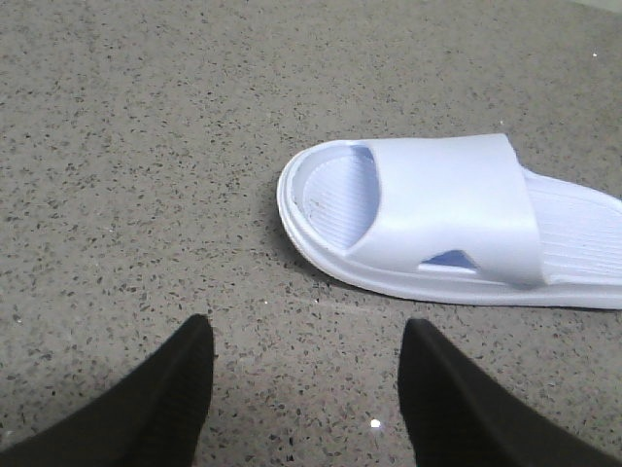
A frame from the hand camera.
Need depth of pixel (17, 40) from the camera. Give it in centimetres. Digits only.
29.6

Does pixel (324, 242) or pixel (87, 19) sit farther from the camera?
pixel (87, 19)

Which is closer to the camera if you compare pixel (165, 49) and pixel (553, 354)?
pixel (553, 354)

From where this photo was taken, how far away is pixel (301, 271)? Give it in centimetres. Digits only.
25.1

